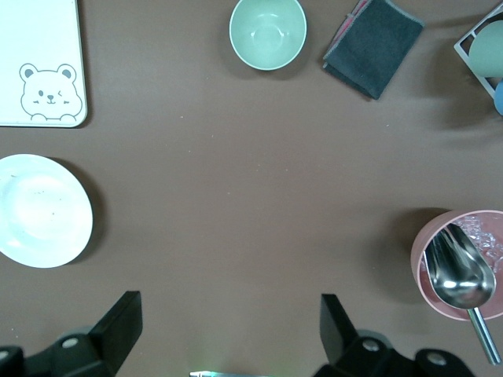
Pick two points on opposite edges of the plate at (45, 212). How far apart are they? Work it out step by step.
True span ≈ 21.7 cm
Edge pixels: (46, 158), (46, 267)
Apparent span = 267 − 158 = 109 px
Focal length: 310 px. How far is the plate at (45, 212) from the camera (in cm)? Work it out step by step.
Distance = focal length × true span ÷ apparent span = 310 × 21.7 ÷ 109 = 61.7 cm
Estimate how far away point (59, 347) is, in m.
0.102
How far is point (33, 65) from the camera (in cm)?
54.5
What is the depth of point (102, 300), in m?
0.643
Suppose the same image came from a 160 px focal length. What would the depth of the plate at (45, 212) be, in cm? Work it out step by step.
Distance = focal length × true span ÷ apparent span = 160 × 21.7 ÷ 109 = 31.9 cm
